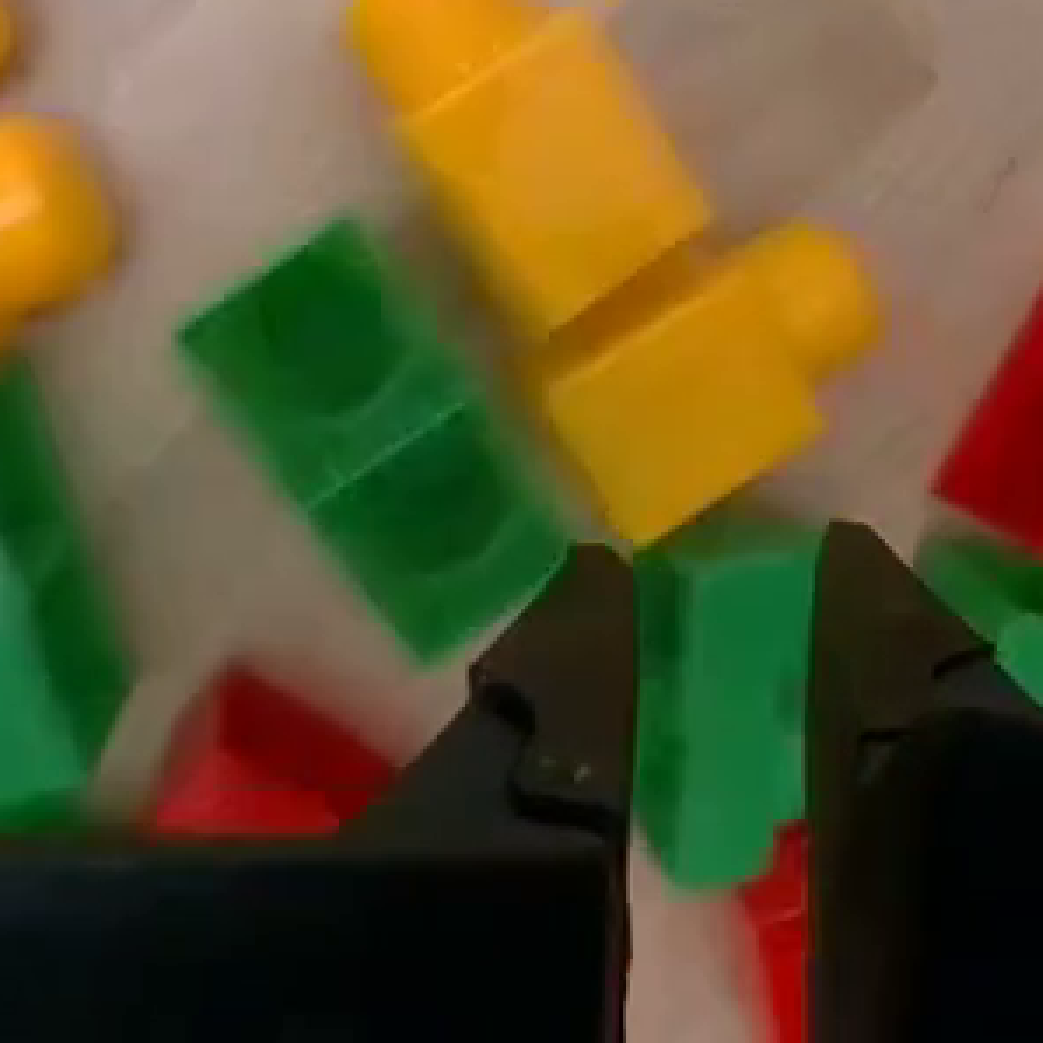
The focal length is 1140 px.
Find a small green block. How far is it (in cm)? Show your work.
Location: (722, 582)
Endpoints: (707, 888), (731, 522)
Size in pixels = √((731 - 707)² + (888 - 522)²) = 367 px
Physical size ≈ 6.5 cm
Depth = focal length × physical size / size in pixels = 1140 × 6.5 / 367 = 20.2 cm
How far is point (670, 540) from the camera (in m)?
0.194
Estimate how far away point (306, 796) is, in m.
0.182
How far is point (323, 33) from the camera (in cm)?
18.2
